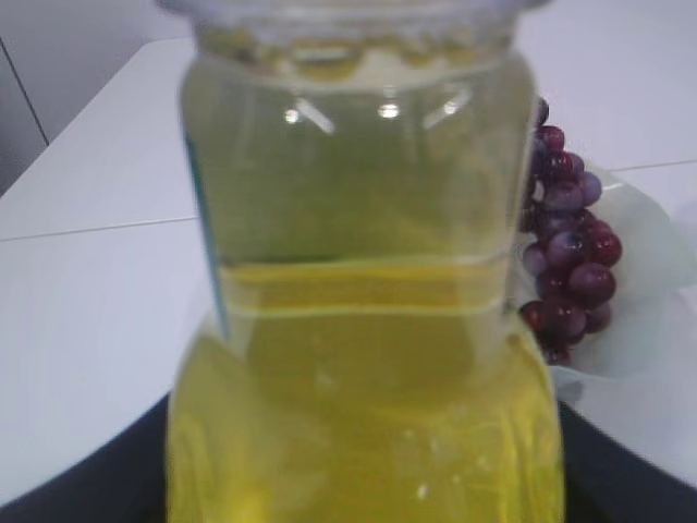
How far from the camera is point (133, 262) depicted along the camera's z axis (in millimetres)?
389

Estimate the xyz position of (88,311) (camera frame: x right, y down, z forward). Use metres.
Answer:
(-0.168, 0.043, 0.348)

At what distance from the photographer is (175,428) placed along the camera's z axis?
0.084m

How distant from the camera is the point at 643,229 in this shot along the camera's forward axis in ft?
0.925

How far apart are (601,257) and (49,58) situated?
0.941 m

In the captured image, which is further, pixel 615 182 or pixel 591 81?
pixel 591 81

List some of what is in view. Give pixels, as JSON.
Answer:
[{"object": "bottle", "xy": [359, 326]}]

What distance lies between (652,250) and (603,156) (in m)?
0.207

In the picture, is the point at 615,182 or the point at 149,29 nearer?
the point at 615,182

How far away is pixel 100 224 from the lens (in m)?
0.435

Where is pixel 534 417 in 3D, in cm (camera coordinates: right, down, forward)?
(3.0, 2.9, 8.9)

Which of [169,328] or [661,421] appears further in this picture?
[169,328]

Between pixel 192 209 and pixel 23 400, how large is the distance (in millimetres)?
193

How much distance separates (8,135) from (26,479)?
2.910ft

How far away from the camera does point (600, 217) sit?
12.32 inches

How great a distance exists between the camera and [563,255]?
9.82 inches

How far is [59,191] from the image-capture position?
0.489m

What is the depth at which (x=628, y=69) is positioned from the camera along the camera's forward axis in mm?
607
